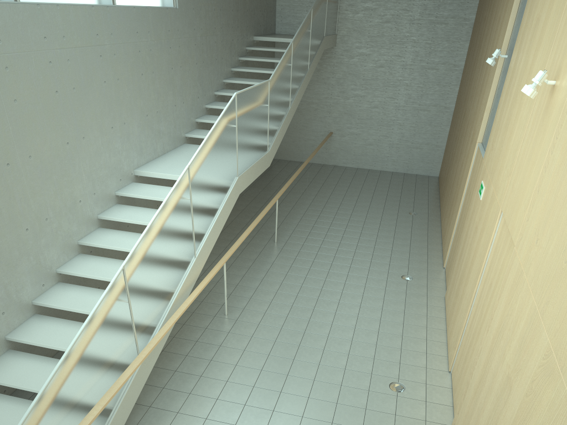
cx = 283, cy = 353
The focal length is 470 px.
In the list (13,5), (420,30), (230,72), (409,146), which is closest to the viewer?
(13,5)

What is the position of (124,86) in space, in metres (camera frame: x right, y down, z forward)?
(-2.07, -3.48, 6.14)

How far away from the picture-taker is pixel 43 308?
17.7ft

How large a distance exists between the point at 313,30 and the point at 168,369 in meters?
7.68

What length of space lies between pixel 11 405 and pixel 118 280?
5.75 feet

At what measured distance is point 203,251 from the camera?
5.66 metres

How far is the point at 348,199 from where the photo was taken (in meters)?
10.9

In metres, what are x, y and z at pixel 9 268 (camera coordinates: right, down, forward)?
(-2.80, -0.86, 4.80)

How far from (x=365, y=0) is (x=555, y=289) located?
11.4 meters

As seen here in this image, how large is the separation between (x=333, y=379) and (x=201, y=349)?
170 centimetres

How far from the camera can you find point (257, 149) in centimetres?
707

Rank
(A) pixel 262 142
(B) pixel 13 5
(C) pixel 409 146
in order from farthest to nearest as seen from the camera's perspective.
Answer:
(C) pixel 409 146
(A) pixel 262 142
(B) pixel 13 5

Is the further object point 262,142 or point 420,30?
point 420,30

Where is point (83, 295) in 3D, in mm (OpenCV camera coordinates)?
(-2264, -652, 5335)

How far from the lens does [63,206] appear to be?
5.41m

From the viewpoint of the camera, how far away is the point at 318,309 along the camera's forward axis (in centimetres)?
687

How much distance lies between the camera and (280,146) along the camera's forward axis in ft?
43.9

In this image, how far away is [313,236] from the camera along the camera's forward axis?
9067mm

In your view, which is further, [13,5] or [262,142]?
[262,142]

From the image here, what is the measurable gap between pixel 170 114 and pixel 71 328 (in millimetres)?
4258

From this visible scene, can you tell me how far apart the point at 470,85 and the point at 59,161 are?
7.84 m

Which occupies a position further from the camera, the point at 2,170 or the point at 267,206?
the point at 267,206

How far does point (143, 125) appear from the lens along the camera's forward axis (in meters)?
6.73
